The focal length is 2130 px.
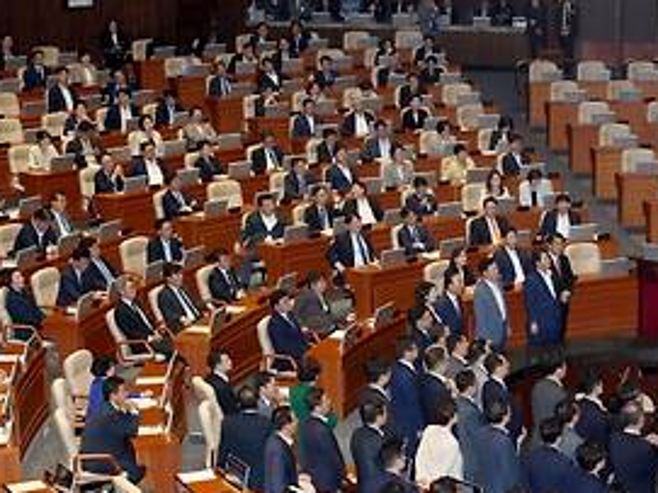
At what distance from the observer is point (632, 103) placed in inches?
1132

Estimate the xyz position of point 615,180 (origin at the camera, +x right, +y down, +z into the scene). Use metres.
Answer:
(3.52, -0.81, 26.02)

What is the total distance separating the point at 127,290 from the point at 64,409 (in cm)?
327

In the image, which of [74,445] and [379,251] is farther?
[379,251]

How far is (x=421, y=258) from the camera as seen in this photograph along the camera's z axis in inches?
826

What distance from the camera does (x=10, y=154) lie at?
81.2 ft

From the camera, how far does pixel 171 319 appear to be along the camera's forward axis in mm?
19031

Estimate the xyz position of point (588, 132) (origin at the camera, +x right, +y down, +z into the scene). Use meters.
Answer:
(3.41, -1.50, 27.79)

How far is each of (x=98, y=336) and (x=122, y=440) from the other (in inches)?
165

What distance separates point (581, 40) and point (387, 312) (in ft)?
58.5

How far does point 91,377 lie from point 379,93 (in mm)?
13051

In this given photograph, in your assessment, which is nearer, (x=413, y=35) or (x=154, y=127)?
(x=154, y=127)

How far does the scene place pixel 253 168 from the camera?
2443cm

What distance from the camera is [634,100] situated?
29.0 m

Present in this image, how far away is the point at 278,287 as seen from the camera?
62.5ft

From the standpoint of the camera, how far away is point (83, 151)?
2425cm

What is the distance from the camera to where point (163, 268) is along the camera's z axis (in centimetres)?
1948

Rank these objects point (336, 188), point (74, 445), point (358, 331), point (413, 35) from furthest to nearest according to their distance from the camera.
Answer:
point (413, 35)
point (336, 188)
point (358, 331)
point (74, 445)

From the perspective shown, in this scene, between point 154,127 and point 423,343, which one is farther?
point 154,127

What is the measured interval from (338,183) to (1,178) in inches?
165

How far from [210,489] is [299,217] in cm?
758

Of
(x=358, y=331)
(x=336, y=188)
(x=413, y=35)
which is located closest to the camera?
(x=358, y=331)

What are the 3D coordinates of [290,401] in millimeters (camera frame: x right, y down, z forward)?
(-290, 1168, 16048)
